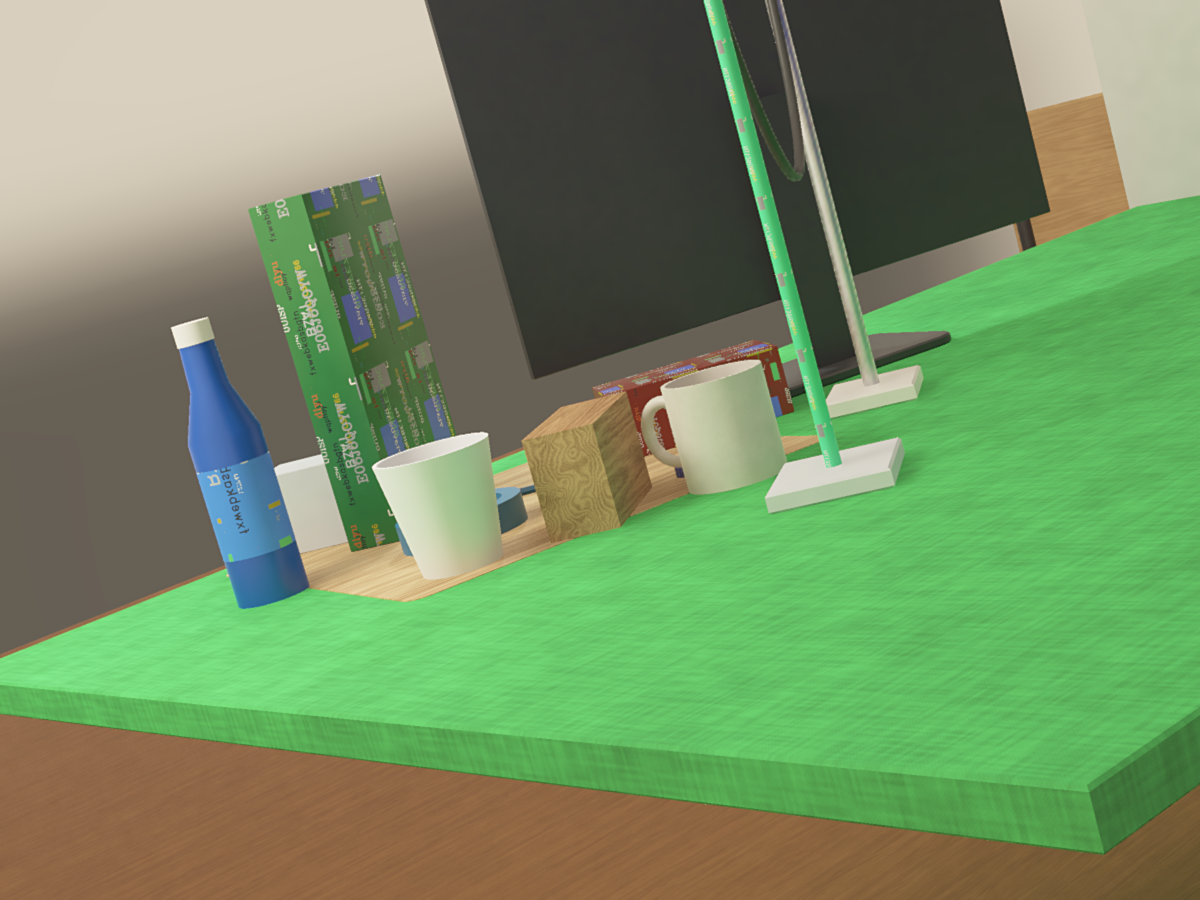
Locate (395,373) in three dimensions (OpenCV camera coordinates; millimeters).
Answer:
(-182, -68, 1775)

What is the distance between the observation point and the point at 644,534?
146.1cm

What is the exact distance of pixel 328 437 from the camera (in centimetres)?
170.6

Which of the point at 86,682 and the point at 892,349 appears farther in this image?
the point at 892,349

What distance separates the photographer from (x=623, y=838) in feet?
9.854

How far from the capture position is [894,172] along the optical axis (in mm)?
2028

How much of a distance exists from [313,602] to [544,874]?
148.9 centimetres

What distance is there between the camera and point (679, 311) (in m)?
1.939

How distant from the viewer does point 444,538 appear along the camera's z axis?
1489 millimetres

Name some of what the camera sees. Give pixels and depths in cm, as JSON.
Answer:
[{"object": "monitor", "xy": [665, 173], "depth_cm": 192.8}, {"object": "box", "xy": [353, 341], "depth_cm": 170.0}]

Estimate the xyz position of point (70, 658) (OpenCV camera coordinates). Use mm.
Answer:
(-425, 167, 1602)

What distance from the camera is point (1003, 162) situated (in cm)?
207.9

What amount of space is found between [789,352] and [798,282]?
0.275 m

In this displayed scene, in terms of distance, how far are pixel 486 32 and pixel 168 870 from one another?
2069 mm

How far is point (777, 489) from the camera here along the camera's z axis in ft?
4.631

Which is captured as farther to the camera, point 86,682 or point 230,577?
point 230,577

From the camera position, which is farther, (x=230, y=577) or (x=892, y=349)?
(x=892, y=349)

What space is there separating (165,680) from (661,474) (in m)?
0.470
